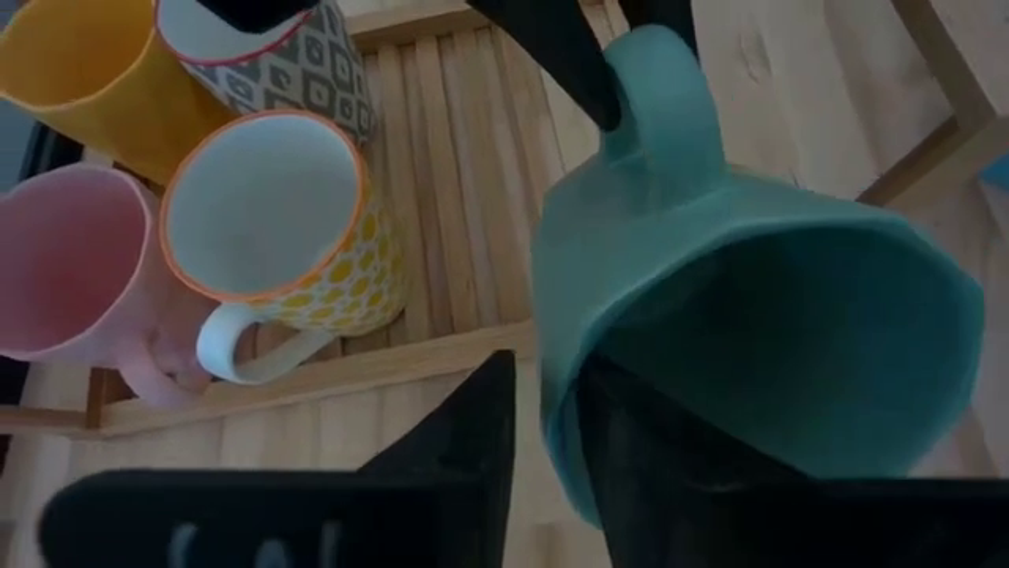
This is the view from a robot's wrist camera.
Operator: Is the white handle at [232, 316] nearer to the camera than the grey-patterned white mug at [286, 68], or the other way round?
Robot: the white handle
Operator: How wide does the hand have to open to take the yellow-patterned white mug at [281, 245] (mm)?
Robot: ~79 millimetres
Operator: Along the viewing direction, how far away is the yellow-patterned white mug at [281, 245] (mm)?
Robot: ~218 millimetres
